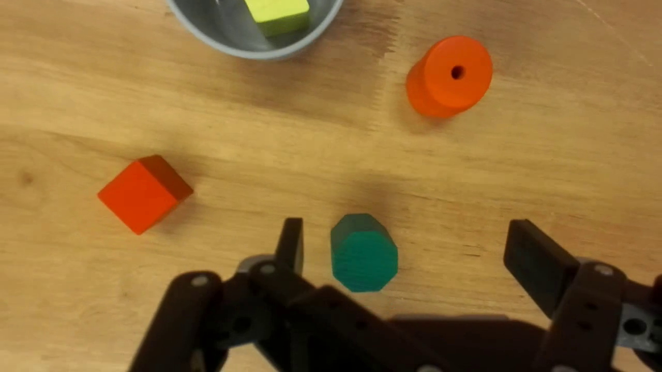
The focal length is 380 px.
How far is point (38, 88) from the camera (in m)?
0.227
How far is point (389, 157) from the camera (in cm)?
24.2
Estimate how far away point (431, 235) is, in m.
0.253
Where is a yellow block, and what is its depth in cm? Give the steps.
Pixel: (279, 14)
Edge pixels: (253, 18), (308, 18)
Size in pixels = 308 − 253 = 55 px
Actual size ≈ 3.0 cm
Depth = focal length × actual size ÷ size in pixels = 380 × 3.0 ÷ 55 = 20.7 cm
